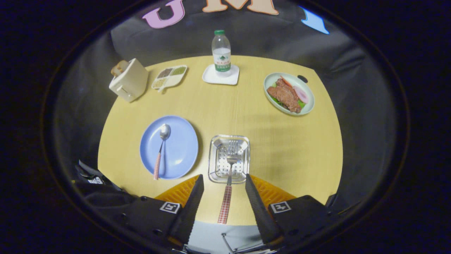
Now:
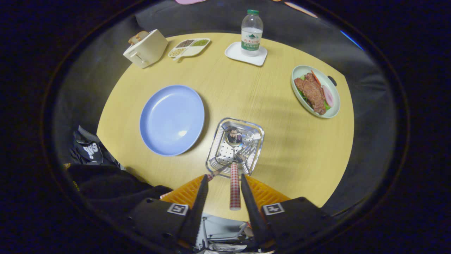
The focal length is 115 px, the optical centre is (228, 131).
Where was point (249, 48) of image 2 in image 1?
[222, 69]
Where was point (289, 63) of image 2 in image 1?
[260, 75]
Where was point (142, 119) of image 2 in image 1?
[141, 151]
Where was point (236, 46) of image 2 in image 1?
[211, 69]
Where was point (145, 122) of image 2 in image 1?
[145, 154]
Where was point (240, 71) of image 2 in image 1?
[219, 93]
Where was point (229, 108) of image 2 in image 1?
[217, 128]
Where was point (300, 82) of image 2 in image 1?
[272, 90]
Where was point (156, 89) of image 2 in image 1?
[148, 121]
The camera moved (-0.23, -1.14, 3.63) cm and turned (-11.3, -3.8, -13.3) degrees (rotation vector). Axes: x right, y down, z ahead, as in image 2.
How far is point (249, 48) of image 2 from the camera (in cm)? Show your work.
Same point in image 1: (222, 69)
Lens distortion: too large to triangulate
Depth by eye ~ 26.1 cm
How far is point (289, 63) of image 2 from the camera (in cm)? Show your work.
Same point in image 1: (260, 75)
Lens distortion: too large to triangulate
Depth by eye ~ 29.2 cm
